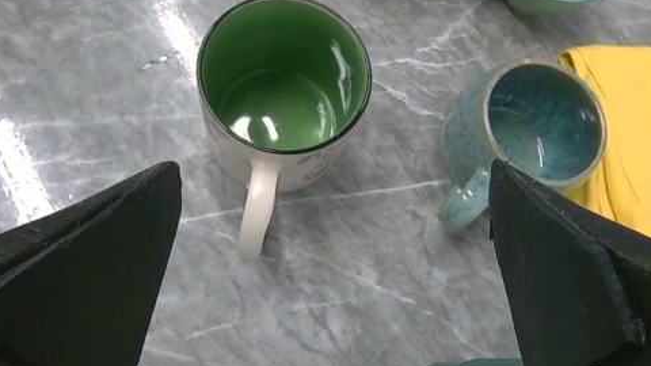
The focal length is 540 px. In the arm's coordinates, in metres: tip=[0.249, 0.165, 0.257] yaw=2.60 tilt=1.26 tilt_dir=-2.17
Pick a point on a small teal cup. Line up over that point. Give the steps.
Small teal cup: at (528, 113)
Going straight down, the gripper lands at: (283, 264)
Gap right in the image ≈ 0.190 m
Gap up in the image ≈ 0.121 m
Image right, in the arm's axes = (cos(yaw), sin(yaw)) = (cos(2.60), sin(2.60)) = (-0.857, 0.516)
Image up, in the arm's axes = (-sin(yaw), cos(yaw)) = (-0.516, -0.857)
Move = gap right · image right + gap up · image up = 0.190 · (-0.857, 0.516) + 0.121 · (-0.516, -0.857) = (-0.225, -0.006) m
Goal = tip + move = (0.249, 0.165) + (-0.225, -0.006) = (0.024, 0.159) m
Distance to move = √((-0.225)² + (-0.006)²) = 0.225 m
Lined up already (within 0.02 m)? 0.225 ≥ 0.02, so no
